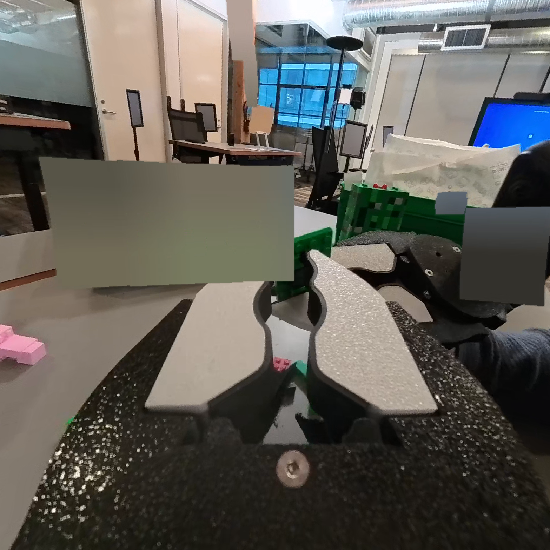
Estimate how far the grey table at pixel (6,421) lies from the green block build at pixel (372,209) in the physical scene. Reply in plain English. Going straight from the green block build at pixel (372,209) to the grey table at pixel (6,421) covers 14.8 inches.
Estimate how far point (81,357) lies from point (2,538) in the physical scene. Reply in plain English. Going straight from point (2,538) to point (81,357) covers 4.9 inches.
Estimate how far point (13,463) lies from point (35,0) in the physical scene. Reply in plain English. Going straight from point (35,0) to point (13,463) covers 167.3 inches.
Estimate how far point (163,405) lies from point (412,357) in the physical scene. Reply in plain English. Going straight from point (412,357) to point (163,405) covers 2.5 inches.
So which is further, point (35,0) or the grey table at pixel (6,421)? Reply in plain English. Out of point (35,0) and the grey table at pixel (6,421), the one further from the camera is point (35,0).
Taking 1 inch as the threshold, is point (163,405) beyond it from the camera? yes
